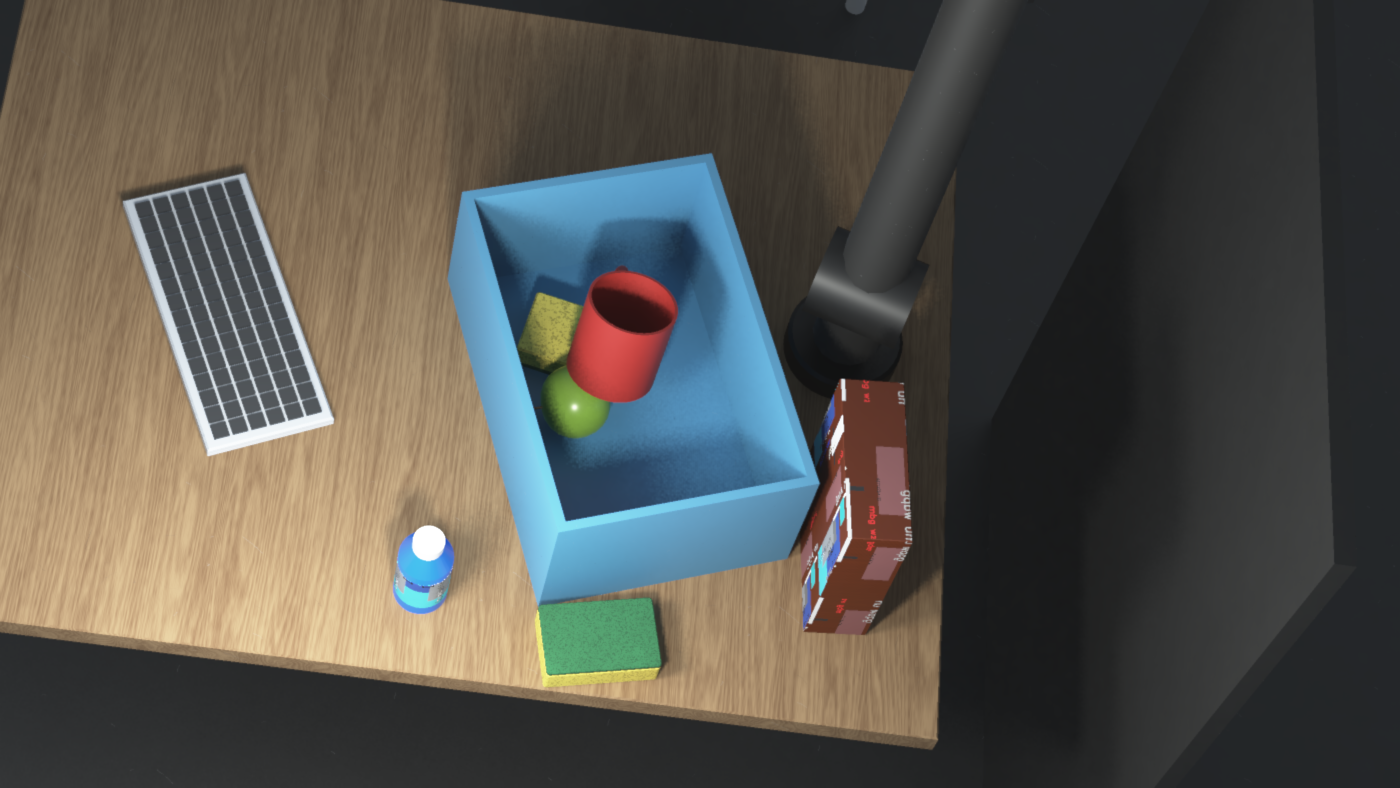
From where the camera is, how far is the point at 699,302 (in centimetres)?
315.7

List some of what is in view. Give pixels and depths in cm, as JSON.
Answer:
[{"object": "box", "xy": [856, 508], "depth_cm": 283.2}, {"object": "mug", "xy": [621, 336], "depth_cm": 294.0}]

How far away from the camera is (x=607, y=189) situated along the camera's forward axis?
3.041m

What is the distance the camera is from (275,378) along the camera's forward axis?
3.027 m

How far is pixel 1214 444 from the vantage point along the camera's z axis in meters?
2.971

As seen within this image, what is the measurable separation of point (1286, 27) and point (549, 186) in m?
0.737

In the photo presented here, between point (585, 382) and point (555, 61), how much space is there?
17.94 inches

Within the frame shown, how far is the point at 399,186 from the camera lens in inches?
125.06

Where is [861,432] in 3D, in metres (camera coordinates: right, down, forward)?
(0.154, 0.037, 2.872)

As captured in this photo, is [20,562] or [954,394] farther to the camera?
[954,394]

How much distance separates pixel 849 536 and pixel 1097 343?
2.605 feet

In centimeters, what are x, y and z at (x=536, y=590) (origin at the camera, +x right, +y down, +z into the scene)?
(-16.1, 19.3, 296.7)

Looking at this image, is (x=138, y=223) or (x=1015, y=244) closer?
(x=138, y=223)

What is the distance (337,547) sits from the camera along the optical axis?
9.741 feet

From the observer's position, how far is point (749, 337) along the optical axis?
9.853 feet

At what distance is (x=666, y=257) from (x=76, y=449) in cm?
64.6

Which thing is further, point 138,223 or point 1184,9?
point 1184,9

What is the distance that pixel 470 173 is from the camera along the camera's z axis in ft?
10.492
